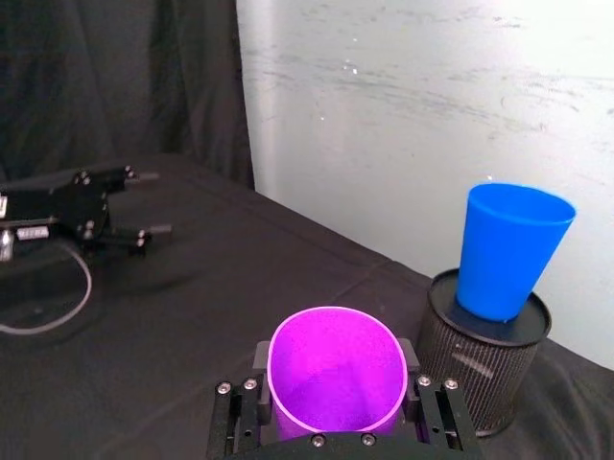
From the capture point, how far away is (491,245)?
0.23 metres

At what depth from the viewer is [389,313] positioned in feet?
1.33

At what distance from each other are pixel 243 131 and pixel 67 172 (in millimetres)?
399

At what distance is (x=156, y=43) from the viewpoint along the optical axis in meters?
0.78

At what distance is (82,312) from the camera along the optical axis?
38.8cm

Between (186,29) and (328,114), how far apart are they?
1.170ft

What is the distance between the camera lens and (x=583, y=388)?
323 millimetres

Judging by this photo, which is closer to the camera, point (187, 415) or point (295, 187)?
point (187, 415)

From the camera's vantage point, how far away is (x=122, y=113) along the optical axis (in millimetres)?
777

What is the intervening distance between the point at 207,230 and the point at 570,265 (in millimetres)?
583

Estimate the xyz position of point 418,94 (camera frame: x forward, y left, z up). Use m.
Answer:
(0.702, -0.209, 0.254)

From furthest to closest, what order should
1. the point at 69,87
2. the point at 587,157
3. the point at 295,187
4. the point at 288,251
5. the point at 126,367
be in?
the point at 295,187
the point at 69,87
the point at 587,157
the point at 288,251
the point at 126,367

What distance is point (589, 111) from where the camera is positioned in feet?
1.74

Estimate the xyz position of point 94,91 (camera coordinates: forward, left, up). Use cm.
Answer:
(73.1, 41.4, 27.2)

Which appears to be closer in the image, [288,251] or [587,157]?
[288,251]

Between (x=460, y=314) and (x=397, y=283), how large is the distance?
0.608 ft

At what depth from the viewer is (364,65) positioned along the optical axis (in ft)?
2.50

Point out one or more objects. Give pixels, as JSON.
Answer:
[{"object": "cup", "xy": [337, 369]}]
